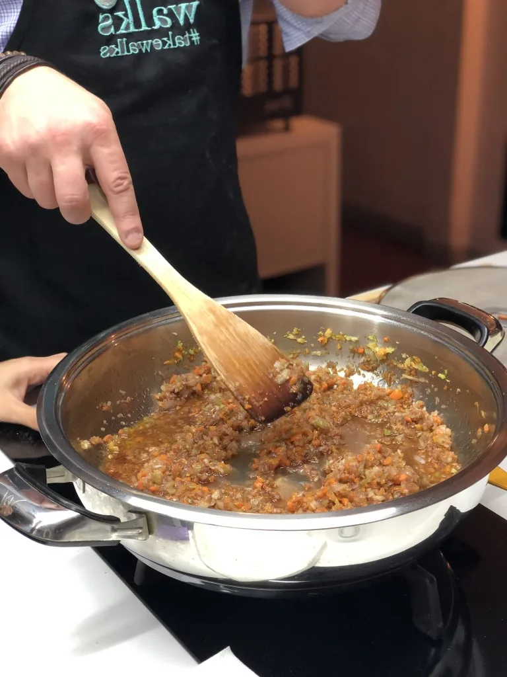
Which is closer to where the photo was taken from, the wooden spoon or the beige cabinet?
Answer: the wooden spoon
From this vantage point, how far off is the wooden spoon handle seen at (143,252), in m? A rough figure will do.
Answer: 0.81 m
The wooden spoon seen at (222,334) is how far from the wooden spoon handle seen at (143,252), in m? A rough figure will do.
Answer: 0.08 m
